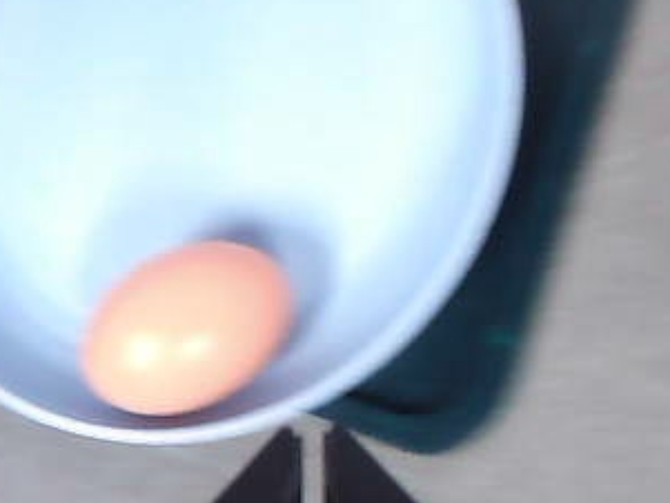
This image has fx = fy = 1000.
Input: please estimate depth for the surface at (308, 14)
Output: 30.1cm
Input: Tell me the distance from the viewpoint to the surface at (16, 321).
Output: 30.5cm
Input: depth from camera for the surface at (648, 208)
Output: 28.6cm
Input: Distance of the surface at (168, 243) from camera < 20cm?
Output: No
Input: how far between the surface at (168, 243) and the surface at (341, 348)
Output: 6.8cm
